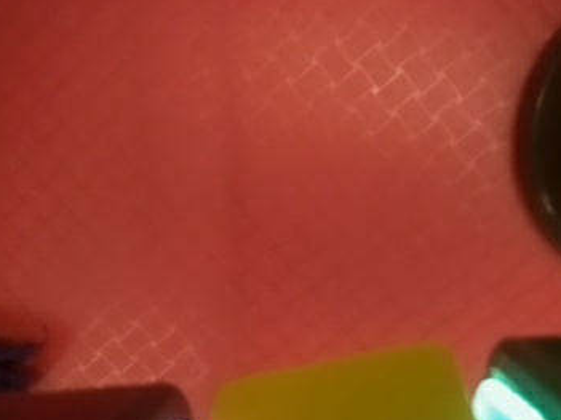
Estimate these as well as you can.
Q: Estimate the camera's range to the surface at (515, 31). Measure in centimetres. Reply in plain English.
A: The camera is 13.5 cm from the surface at (515, 31).
Q: Estimate the camera's range to the surface at (112, 342). Measure in centimetres. Reply in plain English.
A: The camera is 16.0 cm from the surface at (112, 342).
Q: Estimate the camera's range to the surface at (226, 184). Measure in centimetres. Reply in plain English.
A: The camera is 14.9 cm from the surface at (226, 184).
Q: Estimate the camera's range to the surface at (323, 213). Measure in centimetres. Reply in plain English.
A: The camera is 14.9 cm from the surface at (323, 213).
Q: Estimate the camera's range to the surface at (306, 230). Measure in centimetres. Reply in plain English.
A: The camera is 15.0 cm from the surface at (306, 230).
